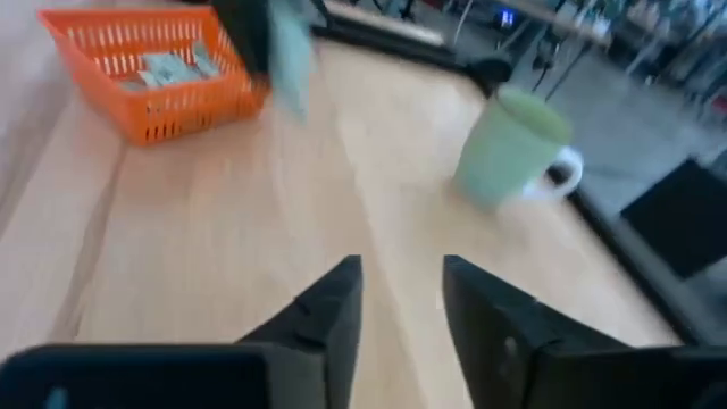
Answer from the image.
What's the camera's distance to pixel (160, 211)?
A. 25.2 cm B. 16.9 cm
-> A.
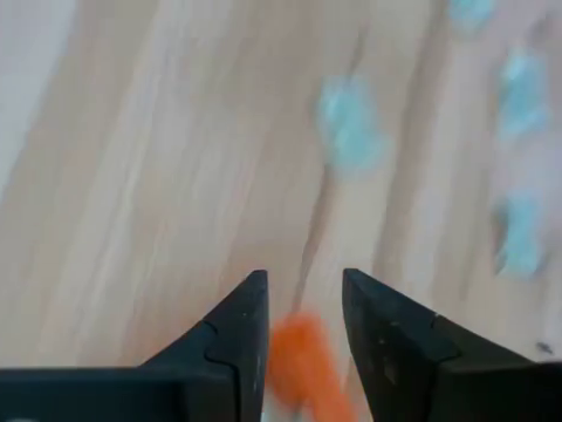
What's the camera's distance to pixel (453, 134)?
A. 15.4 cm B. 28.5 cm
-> B.
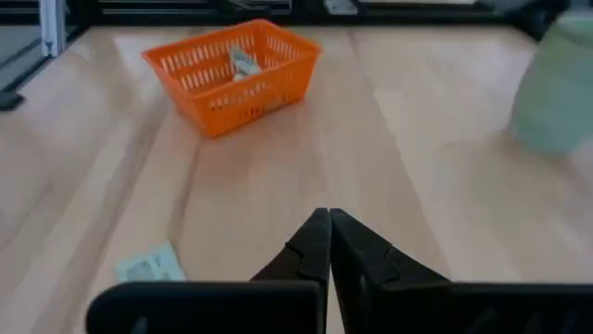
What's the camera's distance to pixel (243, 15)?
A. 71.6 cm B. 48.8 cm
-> B.
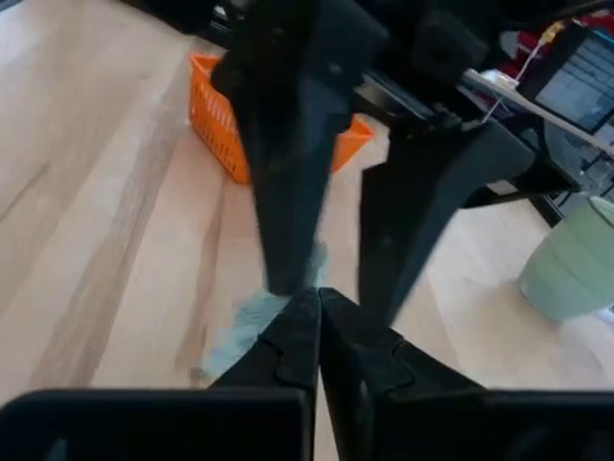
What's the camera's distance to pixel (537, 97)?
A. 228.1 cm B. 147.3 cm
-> A.
